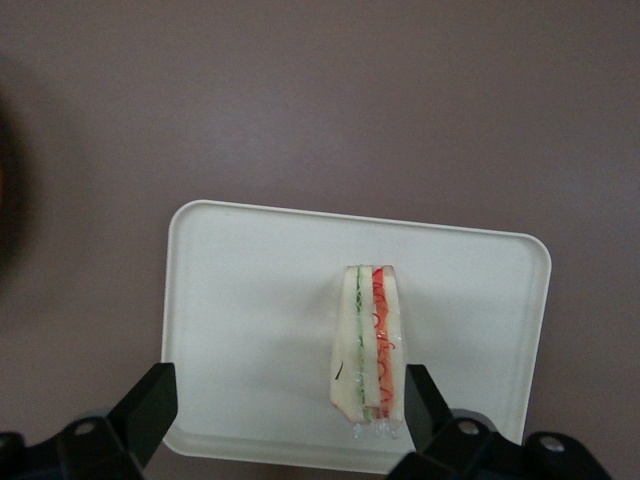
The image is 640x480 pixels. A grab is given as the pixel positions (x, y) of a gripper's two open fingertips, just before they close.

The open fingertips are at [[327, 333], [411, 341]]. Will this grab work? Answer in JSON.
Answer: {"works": true}

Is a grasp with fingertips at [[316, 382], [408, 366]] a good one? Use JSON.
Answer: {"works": true}

